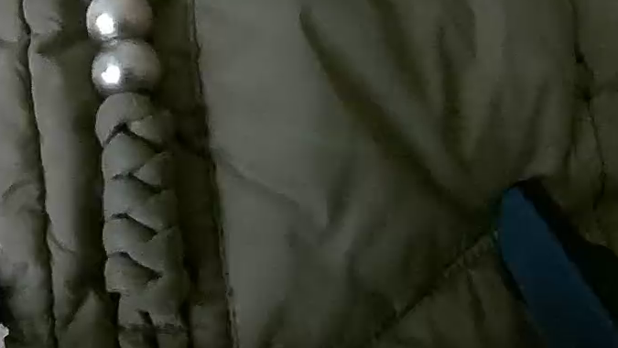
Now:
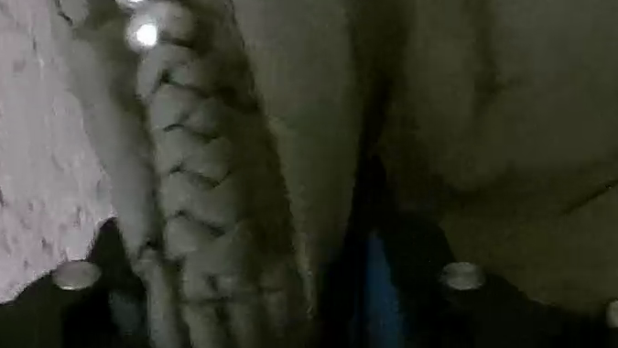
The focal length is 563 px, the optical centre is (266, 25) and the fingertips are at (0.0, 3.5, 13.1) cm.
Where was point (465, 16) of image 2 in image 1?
[554, 8]
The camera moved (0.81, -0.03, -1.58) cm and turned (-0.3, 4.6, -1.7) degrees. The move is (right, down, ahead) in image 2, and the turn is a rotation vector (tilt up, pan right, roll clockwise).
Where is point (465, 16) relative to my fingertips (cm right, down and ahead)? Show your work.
Same point in image 1: (554, 8)
Lens distortion: too large to triangulate
Depth by eye ~ 13.8 cm
Right of the camera ~ 5.1 cm
Down from the camera ~ -0.2 cm
From the fingertips = (right, down, depth) - fingertips = (5.1, -0.2, 13.8) - (0.0, 3.5, 13.1) = (5.1, -3.7, 0.7) cm
Between the fingers? no
